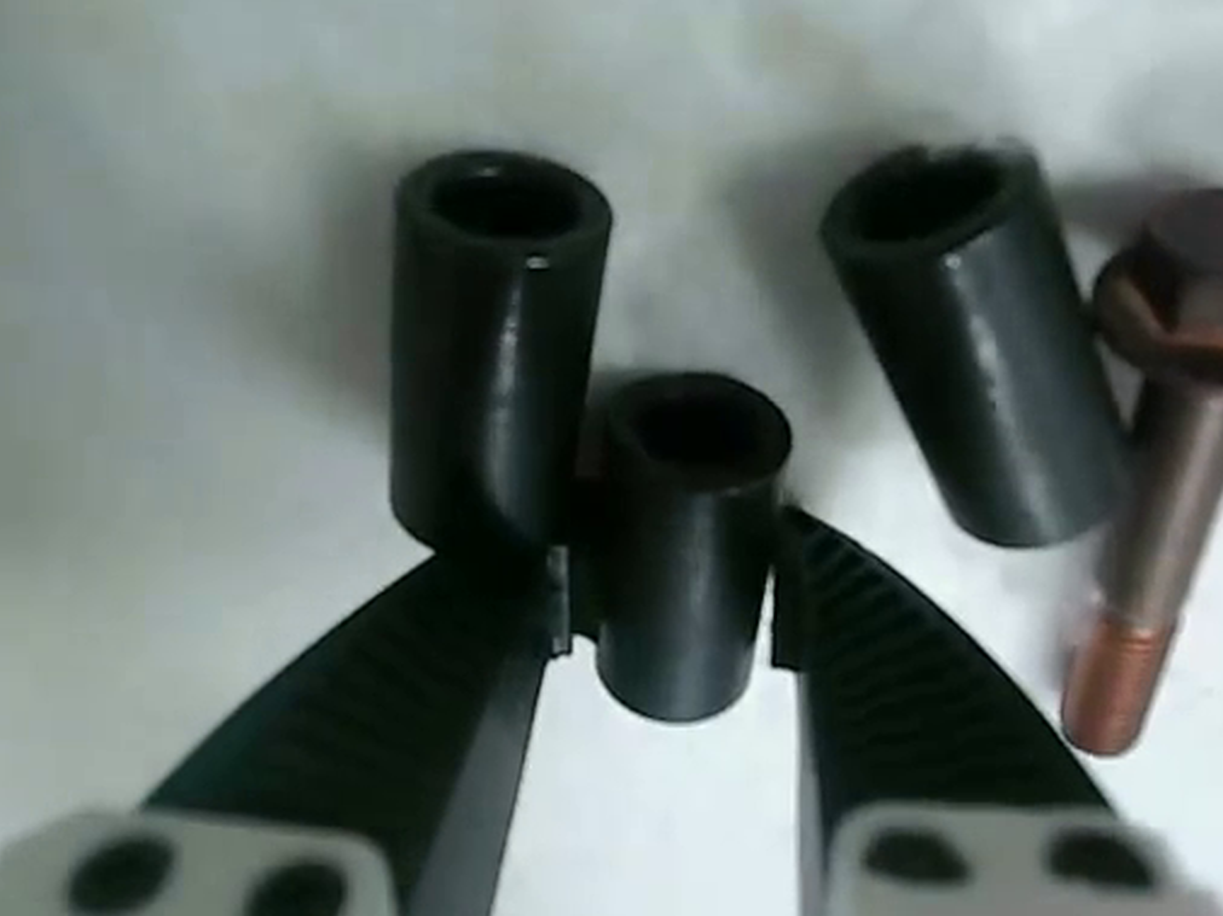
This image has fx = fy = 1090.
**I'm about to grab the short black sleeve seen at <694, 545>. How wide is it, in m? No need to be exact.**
0.02 meters

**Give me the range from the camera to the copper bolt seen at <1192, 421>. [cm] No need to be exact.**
It's about 10 centimeters away.

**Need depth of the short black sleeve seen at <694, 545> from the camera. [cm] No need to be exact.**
Roughly 11 centimeters from the viewpoint.

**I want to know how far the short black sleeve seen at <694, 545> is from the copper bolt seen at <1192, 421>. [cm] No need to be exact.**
Estimated: 5 centimeters.

